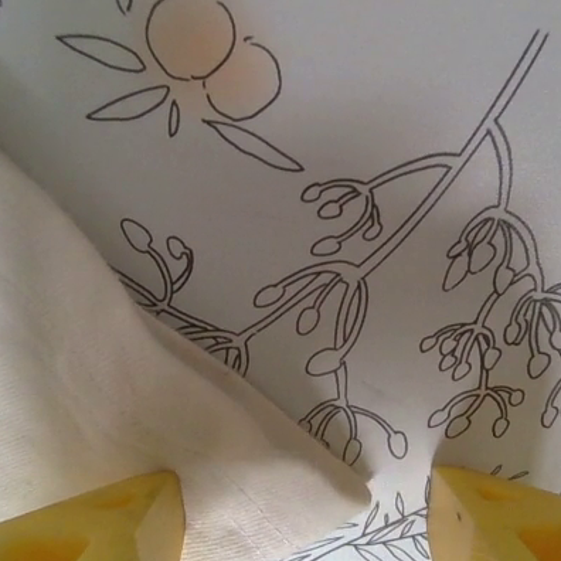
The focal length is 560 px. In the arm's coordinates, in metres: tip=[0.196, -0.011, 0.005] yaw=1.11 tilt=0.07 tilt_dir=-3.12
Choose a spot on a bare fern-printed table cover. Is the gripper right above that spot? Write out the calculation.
Bare fern-printed table cover: at (425, 183)
Spot straight below the gripper: (303, 493)
Error right in the picture ≈ 0.016 m
Error up in the picture ≈ 0.053 m
Picture right, in the arm's axes = (cos(yaw), sin(yaw)) = (cos(1.11), sin(1.11)) = (0.445, 0.896)
Picture up, in the arm's axes = (-sin(yaw), cos(yaw)) = (-0.896, 0.445)
Move = error right × picture right + error up × picture up = 0.016 × (0.445, 0.896) + 0.053 × (-0.896, 0.445) = (-0.040, 0.038) m
Target = tip + move = (0.196, -0.011) + (-0.040, 0.038) = (0.156, 0.027) m
Distance to move = √((-0.040)² + 0.038²) = 0.055 m
Lined up (within 0.02 m)? 0.055 ≥ 0.02, so no
